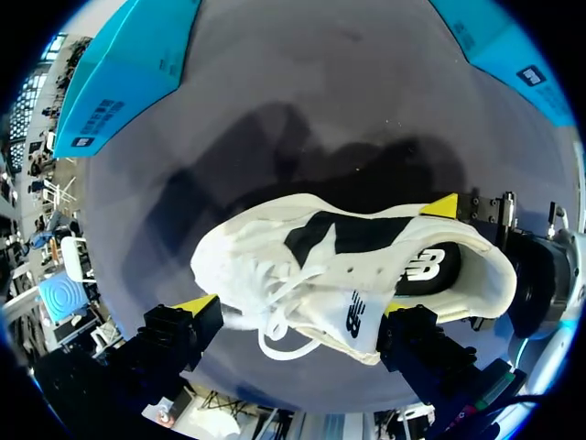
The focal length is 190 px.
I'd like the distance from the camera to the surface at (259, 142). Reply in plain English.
Its depth is about 0.187 m.
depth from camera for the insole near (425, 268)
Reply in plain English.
Close to 0.143 m.
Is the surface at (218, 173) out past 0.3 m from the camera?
no
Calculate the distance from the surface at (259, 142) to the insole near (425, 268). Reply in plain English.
roughly 0.204 m
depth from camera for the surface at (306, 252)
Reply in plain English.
Close to 0.129 m.
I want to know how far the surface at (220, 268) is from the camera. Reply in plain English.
Roughly 0.160 m from the viewpoint.
